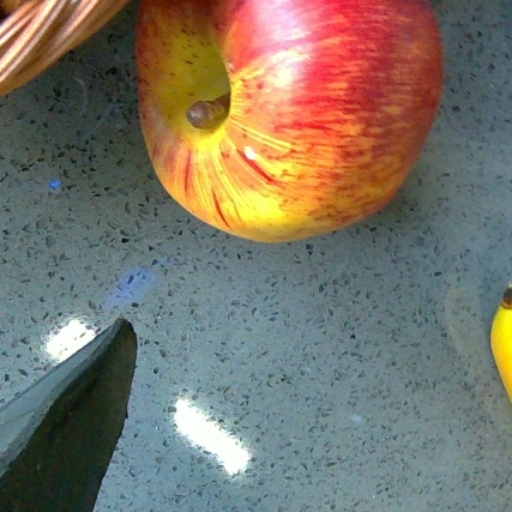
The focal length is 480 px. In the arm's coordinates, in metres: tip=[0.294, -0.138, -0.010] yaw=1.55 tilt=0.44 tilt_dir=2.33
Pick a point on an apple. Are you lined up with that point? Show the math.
Apple: pixel (288, 86)
Spot straight below the gripper: (240, 253)
Offset right in the picture ≈ -0.010 m, after correcting for the viewing angle (in raw pixels, the point is right of the landing spot)
Offset up in the picture ≈ 0.051 m
Picture right, in the arm's axes = (cos(yaw), sin(yaw)) = (cos(1.55), sin(1.55)) = (0.021, 1.000)
Picture up, in the arm's axes = (-sin(yaw), cos(yaw)) = (-1.000, 0.021)
Move = offset right * picture right + offset up * picture up = -0.010 * (0.021, 1.000) + 0.051 * (-1.000, 0.021) = (-0.051, -0.009) m
Target = tip + move = (0.294, -0.138) + (-0.051, -0.009) = (0.243, -0.147) m
Length of the move = sqrt((-0.051)^2 + (-0.009)^2) = 0.052 m
Lined up (within 0.02 m)? 0.052 >= 0.02, so no
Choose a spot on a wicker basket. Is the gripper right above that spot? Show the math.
Wicker basket: pixel (7, 13)
Spot straight below the gripper: (240, 253)
Offset right in the picture ≈ -0.054 m
Offset up in the picture ≈ 0.060 m
Picture right, in the arm's axes = (cos(yaw), sin(yaw)) = (cos(1.55), sin(1.55)) = (0.021, 1.000)
Picture up, in the arm's axes = (-sin(yaw), cos(yaw)) = (-1.000, 0.021)
Move = offset right * picture right + offset up * picture up = -0.054 * (0.021, 1.000) + 0.060 * (-1.000, 0.021) = (-0.061, -0.053) m
Target = tip + move = (0.294, -0.138) + (-0.061, -0.053) = (0.233, -0.191) m
Length of the move = sqrt((-0.061)^2 + (-0.053)^2) = 0.081 m
Lined up (within 0.02 m)? 0.081 >= 0.02, so no
